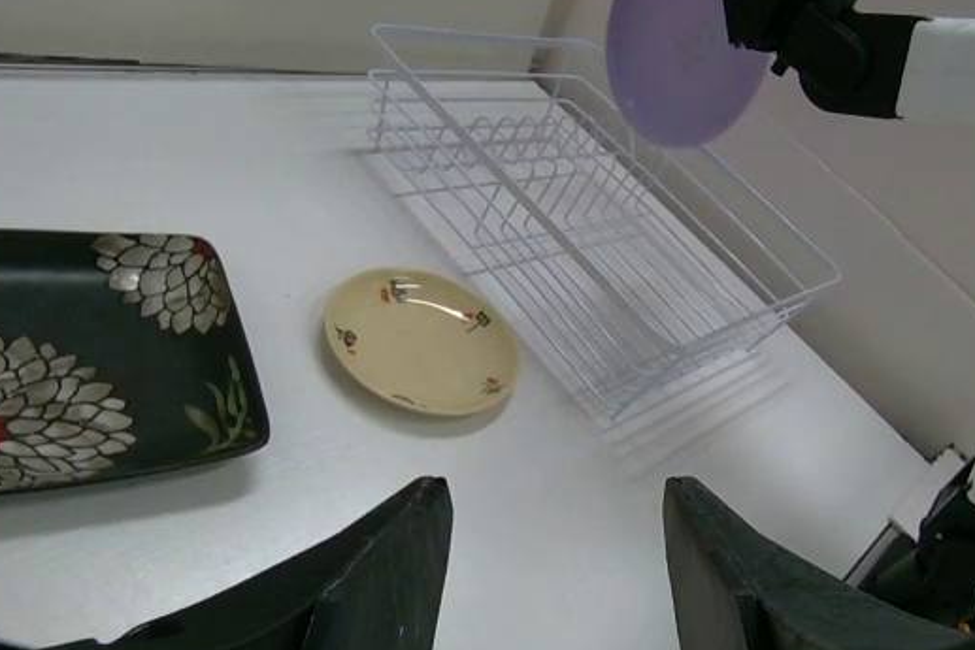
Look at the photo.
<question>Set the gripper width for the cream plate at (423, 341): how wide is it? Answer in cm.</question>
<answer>15.2 cm, roughly.</answer>
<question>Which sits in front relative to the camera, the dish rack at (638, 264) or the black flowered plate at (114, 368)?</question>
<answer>Closer: the black flowered plate</answer>
